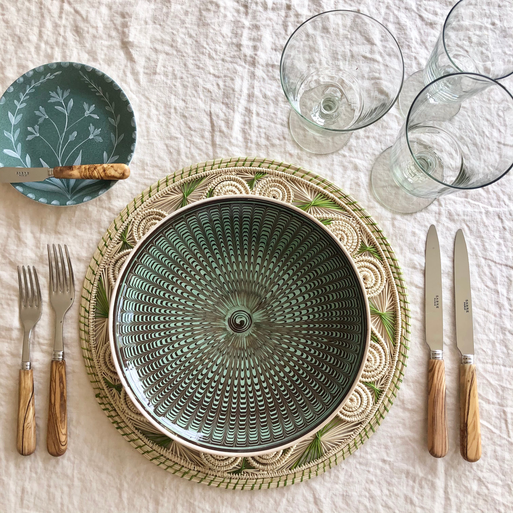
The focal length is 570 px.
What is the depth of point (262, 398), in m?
0.564
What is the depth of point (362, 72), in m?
0.600
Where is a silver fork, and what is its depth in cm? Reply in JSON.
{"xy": [58, 361], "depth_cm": 58.6}
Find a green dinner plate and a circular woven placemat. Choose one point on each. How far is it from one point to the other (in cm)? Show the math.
Green dinner plate: at (240, 326), depth ≈ 58.0 cm
Circular woven placemat: at (369, 270), depth ≈ 58.9 cm
Offset in the image plane ≈ 14.5 cm
Depth offset = 58.9 - 58.0 = 0.9 cm
Distance = sqrt(offset in the image plane^2 + depth offset^2) = sqrt(14.5^2 + 0.9^2) = 14.5 cm
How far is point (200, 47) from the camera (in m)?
0.629
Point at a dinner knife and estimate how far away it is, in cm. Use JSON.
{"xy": [466, 354], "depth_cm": 59.7}
